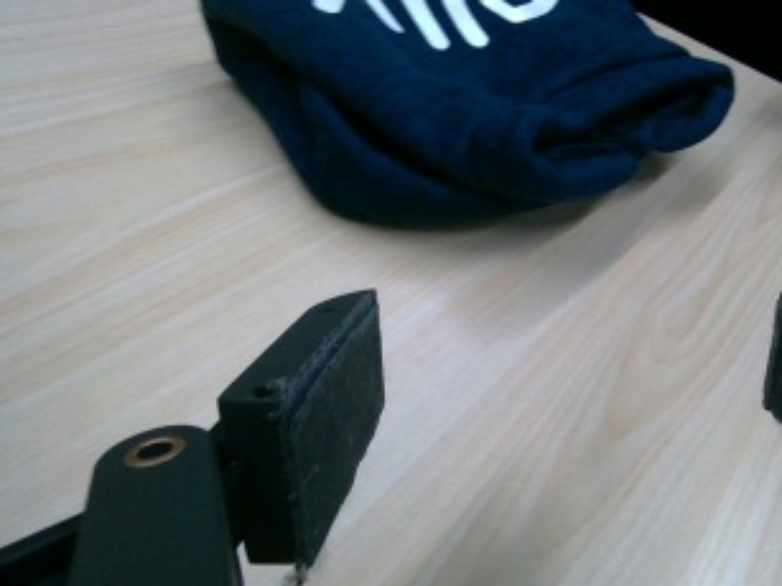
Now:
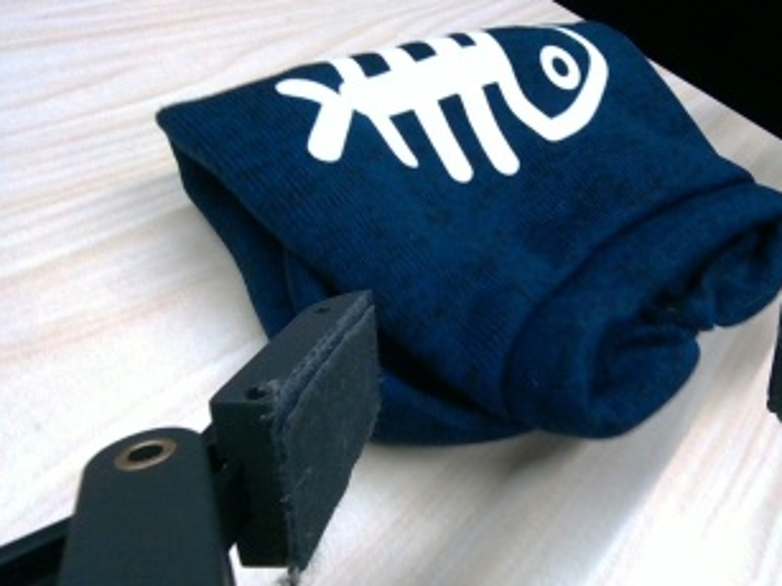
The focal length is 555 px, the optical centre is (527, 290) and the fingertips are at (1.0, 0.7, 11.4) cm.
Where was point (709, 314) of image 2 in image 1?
[645, 138]
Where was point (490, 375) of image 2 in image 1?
[458, 147]
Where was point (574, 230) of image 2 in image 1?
[532, 82]
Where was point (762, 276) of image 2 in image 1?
[696, 121]
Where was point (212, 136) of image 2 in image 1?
out of view
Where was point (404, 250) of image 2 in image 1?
[391, 70]
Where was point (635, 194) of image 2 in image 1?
[583, 56]
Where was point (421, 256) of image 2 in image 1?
[405, 75]
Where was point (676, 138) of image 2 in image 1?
[624, 27]
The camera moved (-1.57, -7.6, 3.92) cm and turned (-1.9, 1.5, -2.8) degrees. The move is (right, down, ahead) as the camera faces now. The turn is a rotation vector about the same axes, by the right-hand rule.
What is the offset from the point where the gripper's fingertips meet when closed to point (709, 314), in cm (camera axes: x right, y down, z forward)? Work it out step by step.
In image 1: (645, 138)
Lens distortion: small
With the camera's turn undone = (645, 138) rotated by (1.9, -1.5, 2.8) degrees = (639, 125)
Parallax in y = 125 - 314 = -189 px
Pixels from centre = 125 - 290 = -165 px
Depth = (focal length × move down - pixels from centre × move ahead) / parallax = (555 × (-7.6) - (-165) × 3.92) / (-189) = (-4218 - (-646.8)) / (-189) = -3571.2 / (-189) = 18.9 cm
Right of the camera = (x - centre x) × depth / focal length = (709 - 527) × 18.9 / 555 = 6.2 cm
Down from the camera = (y - centre y) × depth / focal length = (314 - 290) × 18.9 / 555 = 0.8 cm
From the fingertips = (right, down, depth) - fingertips = (6.2, 0.8, 18.9) - (1.0, 0.7, 11.4) = (5.2, 0.1, 7.5) cm
Would the fingertips close on that exact spot? no
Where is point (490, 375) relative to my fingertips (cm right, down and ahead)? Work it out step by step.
In image 1: (458, 147)
Lens distortion: small
With the camera's turn undone = (458, 147) rotated by (1.9, -1.5, 2.8) degrees = (450, 123)
Parallax in y = 123 - 375 = -252 px
Pixels from centre = 123 - 290 = -167 px
Depth = (focal length × move down - pixels from centre × move ahead) / parallax = (555 × (-7.6) - (-167) × 3.92) / (-252) = (-4218 - (-654.64)) / (-252) = -3563.36 / (-252) = 14.1 cm
Right of the camera = (x - centre x) × depth / focal length = (490 - 527) × 14.1 / 555 = -0.9 cm
Down from the camera = (y - centre y) × depth / focal length = (375 - 290) × 14.1 / 555 = 2.2 cm
From the fingertips = (right, down, depth) - fingertips = (-0.9, 2.2, 14.1) - (1.0, 0.7, 11.4) = (-1.9, 1.5, 2.7) cm
Would the fingertips close on that exact spot? no
